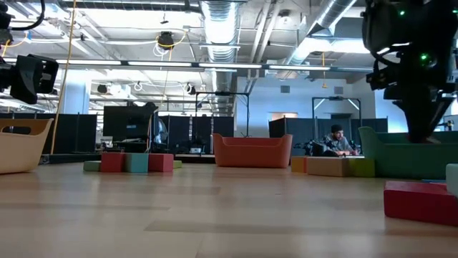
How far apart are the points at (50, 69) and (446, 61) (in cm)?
58.8
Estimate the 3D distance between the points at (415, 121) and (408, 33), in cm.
13.6
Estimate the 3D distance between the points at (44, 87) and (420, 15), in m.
0.560
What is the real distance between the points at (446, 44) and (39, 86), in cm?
61.0
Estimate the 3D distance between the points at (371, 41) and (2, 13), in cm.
50.4
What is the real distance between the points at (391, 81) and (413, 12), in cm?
11.1
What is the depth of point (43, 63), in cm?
35.5
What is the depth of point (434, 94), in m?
0.302
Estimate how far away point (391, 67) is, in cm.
38.7
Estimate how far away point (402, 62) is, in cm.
37.5
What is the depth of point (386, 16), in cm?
31.9
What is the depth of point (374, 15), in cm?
34.0
